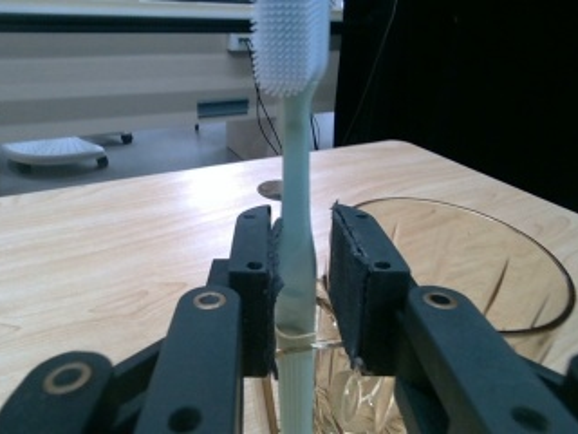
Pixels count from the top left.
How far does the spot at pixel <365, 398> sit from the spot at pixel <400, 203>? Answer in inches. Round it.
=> 3 inches
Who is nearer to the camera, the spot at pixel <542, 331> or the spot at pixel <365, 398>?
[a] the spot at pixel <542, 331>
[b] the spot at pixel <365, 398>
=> a
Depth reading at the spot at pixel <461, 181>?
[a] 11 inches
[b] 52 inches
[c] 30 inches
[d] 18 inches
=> d
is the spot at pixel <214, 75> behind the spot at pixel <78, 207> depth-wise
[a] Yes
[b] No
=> a
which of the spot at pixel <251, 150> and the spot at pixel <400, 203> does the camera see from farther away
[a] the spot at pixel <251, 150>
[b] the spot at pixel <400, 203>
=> a
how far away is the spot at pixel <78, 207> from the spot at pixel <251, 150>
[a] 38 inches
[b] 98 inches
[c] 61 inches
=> c
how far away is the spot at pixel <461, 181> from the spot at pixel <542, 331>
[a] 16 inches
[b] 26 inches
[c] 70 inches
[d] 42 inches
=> a
